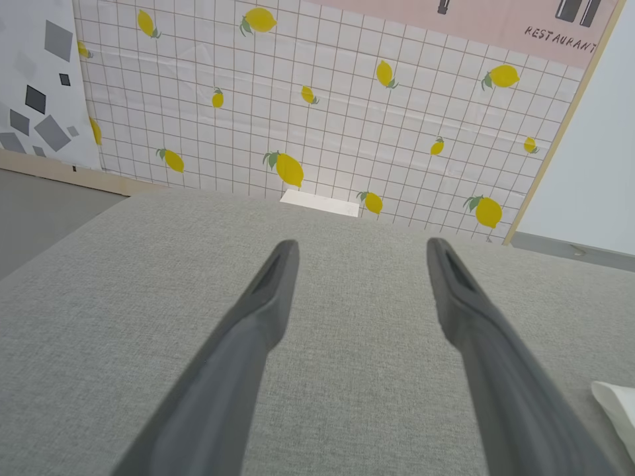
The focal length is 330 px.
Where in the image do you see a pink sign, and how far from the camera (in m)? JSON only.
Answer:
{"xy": [559, 39], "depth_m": 0.672}

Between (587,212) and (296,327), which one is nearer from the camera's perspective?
(296,327)

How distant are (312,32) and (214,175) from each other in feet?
1.62

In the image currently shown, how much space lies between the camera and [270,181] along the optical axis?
987 mm

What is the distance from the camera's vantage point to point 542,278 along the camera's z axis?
0.37 meters

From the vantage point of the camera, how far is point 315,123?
87.1 centimetres

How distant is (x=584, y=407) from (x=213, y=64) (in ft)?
3.14

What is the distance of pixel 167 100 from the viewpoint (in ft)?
2.98

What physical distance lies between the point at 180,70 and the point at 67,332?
0.81 meters

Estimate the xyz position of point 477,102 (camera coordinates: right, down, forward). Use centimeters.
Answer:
(40.4, -34.3, 77.3)

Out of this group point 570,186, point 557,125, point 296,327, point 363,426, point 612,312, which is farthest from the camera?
point 570,186

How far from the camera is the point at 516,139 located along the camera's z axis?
0.80 m

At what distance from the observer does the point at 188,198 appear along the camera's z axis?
445 millimetres

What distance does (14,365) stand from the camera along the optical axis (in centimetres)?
21.9

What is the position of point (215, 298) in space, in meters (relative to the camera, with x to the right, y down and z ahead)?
(-0.085, 0.050, 0.284)

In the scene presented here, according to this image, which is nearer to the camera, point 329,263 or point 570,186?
point 329,263

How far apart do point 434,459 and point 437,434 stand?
0.052 ft

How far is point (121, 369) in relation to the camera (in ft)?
0.73
